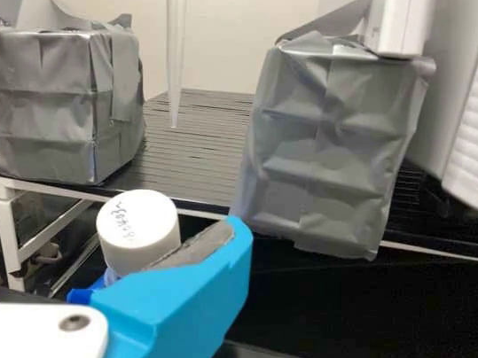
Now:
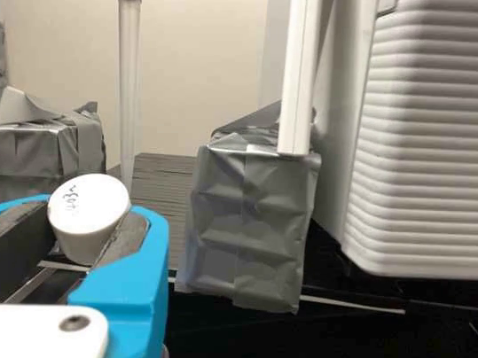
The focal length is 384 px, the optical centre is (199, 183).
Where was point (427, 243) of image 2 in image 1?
out of view
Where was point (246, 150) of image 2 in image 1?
[332, 52]
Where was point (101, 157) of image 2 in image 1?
[138, 78]
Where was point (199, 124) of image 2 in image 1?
[240, 54]
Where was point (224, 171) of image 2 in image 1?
[300, 81]
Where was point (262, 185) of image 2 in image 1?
[349, 100]
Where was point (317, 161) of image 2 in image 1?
[431, 67]
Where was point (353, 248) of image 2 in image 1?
[462, 183]
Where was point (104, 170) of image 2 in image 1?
[141, 95]
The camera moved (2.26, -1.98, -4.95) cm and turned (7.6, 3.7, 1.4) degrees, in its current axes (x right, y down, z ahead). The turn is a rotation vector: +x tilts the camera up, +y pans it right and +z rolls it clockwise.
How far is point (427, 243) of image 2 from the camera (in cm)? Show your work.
Same point in image 1: out of view, so can't triangulate
Depth by eye ≈ 24.4 cm
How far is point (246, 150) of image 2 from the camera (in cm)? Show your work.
Same point in image 1: (332, 52)
Lens distortion: small
With the camera's turn undone = (332, 52) rotated by (-7.6, -3.7, -1.4) degrees = (298, 106)
Disparity in x = 298 − 246 = 52 px
Pixels from centre = 298 − 199 = 99 px
Depth = (focal length × move right − pixels from centre × move ahead) / disparity = (384 × 2.26 − 99 × (-4.95)) / 52 = (867.84 − (-490.05)) / 52 = 1357.89 / 52 = 26.1 cm
